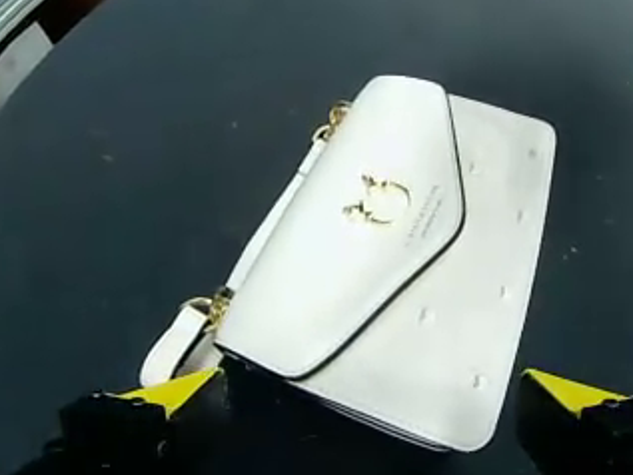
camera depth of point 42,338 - 24.2 cm
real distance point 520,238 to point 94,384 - 26.6 cm
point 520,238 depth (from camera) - 20.7 cm
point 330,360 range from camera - 18.6 cm
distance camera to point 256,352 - 19.1 cm
